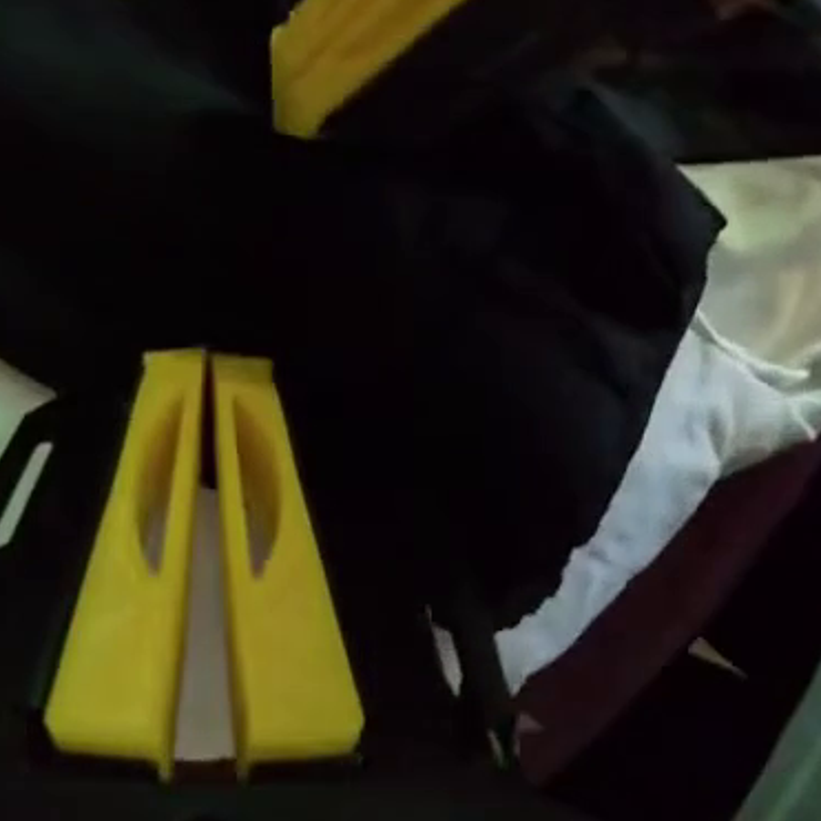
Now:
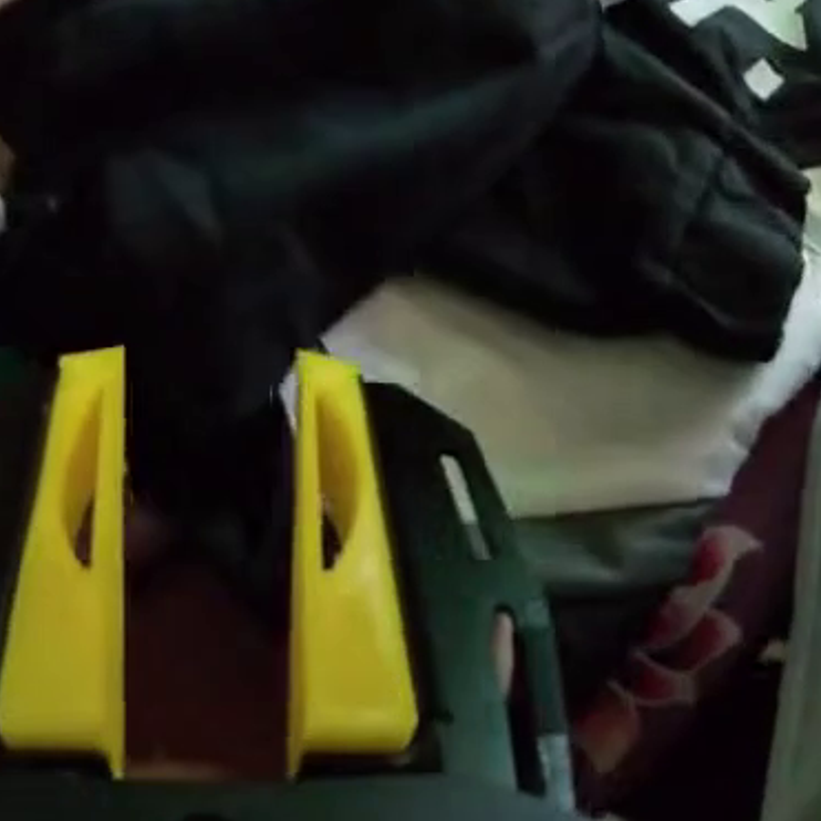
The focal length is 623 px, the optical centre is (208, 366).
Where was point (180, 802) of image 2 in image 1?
on the gripper
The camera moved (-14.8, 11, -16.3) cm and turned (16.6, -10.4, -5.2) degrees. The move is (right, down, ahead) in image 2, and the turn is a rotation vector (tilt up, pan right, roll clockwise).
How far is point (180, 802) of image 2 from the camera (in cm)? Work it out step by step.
In image 1: it moves with the camera, so can't triangulate
Estimated depth: about 4.9 cm
